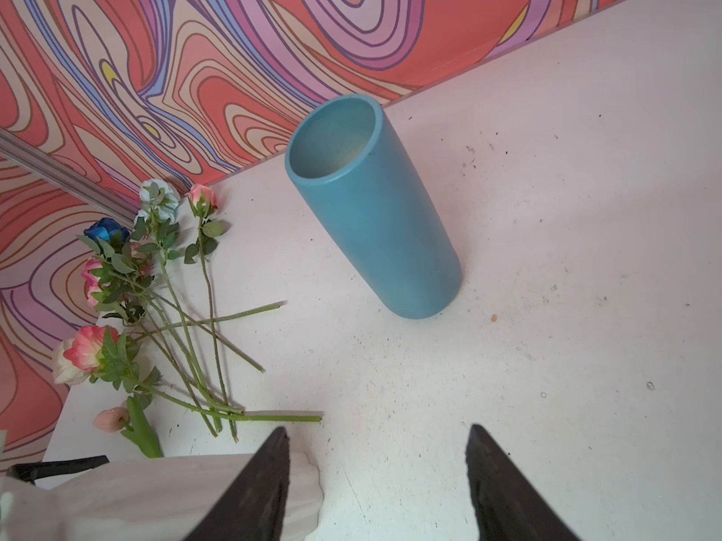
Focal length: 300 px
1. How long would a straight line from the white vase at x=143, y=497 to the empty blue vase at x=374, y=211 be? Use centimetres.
roughly 21.7 centimetres
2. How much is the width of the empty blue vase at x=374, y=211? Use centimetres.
roughly 7.8 centimetres
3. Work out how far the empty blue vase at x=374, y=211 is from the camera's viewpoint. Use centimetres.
roughly 20.1 centimetres
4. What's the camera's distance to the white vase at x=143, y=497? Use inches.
roughly 7.2 inches
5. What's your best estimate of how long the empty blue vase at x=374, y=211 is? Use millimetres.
roughly 219 millimetres
